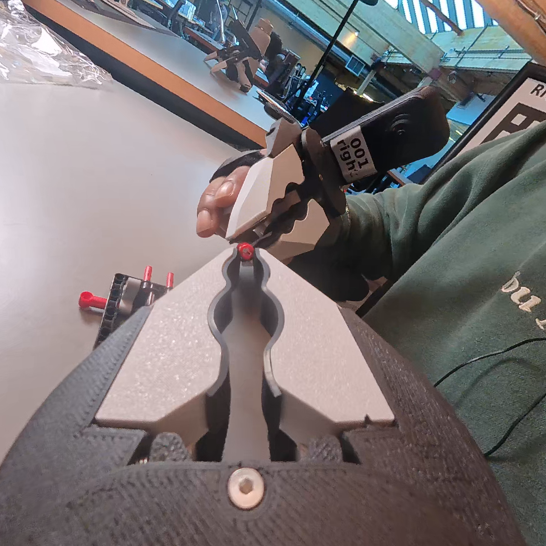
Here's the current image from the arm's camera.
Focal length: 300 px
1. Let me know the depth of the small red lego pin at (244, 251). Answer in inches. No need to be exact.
5
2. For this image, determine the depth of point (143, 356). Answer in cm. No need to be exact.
8
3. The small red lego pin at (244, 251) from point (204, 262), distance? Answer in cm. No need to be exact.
17
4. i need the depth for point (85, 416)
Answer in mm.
61
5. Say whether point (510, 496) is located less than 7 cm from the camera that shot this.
No.
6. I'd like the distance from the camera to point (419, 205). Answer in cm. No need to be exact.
38
